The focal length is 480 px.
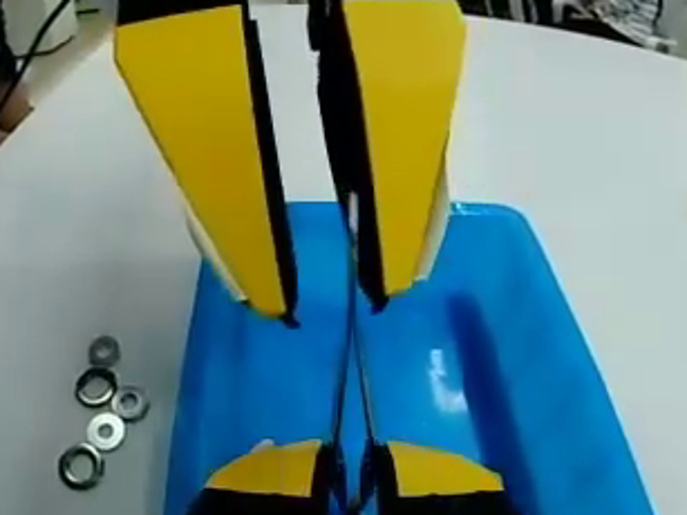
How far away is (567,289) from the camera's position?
0.739 feet

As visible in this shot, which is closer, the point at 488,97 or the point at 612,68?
the point at 488,97

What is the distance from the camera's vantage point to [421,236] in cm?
7.2

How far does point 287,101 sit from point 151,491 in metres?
0.30

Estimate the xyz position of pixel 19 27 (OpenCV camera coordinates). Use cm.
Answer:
(-232.8, -157.4, 247.3)

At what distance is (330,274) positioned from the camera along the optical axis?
0.19 metres

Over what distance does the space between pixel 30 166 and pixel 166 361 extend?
0.694 ft

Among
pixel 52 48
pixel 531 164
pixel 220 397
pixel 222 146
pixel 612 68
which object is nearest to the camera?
pixel 222 146

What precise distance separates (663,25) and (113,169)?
93.86 inches

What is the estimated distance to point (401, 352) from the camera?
0.629 feet

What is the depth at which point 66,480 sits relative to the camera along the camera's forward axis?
5.48 inches

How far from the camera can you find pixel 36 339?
0.18 m

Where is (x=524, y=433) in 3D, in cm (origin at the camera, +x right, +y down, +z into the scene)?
(6.6, 6.5, 15.6)

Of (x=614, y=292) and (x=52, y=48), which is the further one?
(x=52, y=48)

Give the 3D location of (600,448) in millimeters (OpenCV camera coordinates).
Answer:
(73, 57, 114)

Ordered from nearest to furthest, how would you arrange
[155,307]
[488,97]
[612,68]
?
[155,307] → [488,97] → [612,68]

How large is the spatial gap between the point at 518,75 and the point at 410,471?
0.46m

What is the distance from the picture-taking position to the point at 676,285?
229 mm

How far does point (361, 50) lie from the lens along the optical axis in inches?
2.65

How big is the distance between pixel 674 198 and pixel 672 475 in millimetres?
236

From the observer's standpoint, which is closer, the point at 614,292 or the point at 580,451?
the point at 580,451

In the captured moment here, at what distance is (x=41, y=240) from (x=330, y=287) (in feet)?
0.56

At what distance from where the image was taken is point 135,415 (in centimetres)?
16.4
